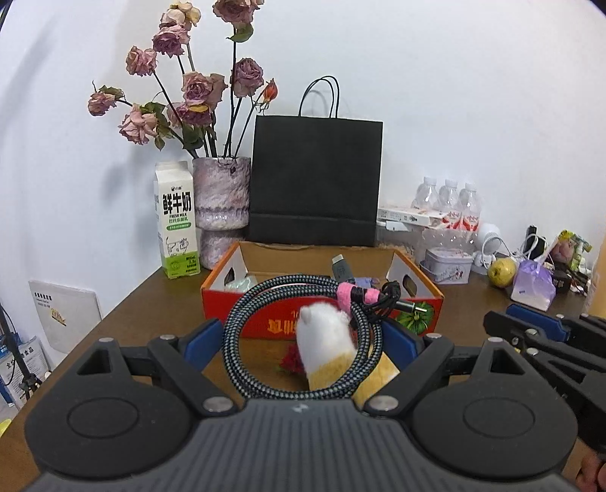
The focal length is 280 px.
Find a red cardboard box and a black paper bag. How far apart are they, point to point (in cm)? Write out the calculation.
Red cardboard box: pixel (427, 318), depth ~ 35.8 cm
Black paper bag: pixel (314, 182), depth ~ 53.8 cm
Gap across the image ~ 27.3 cm
Depth gap = 53.8 - 35.8 = 18.0 cm
Distance = sqrt(gap across the image**2 + depth gap**2) = sqrt(27.3**2 + 18.0**2) = 32.7 cm
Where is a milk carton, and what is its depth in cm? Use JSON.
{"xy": [175, 223], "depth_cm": 51.3}
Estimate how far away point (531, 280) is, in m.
0.446
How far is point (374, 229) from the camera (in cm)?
55.5
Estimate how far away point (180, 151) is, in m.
0.620
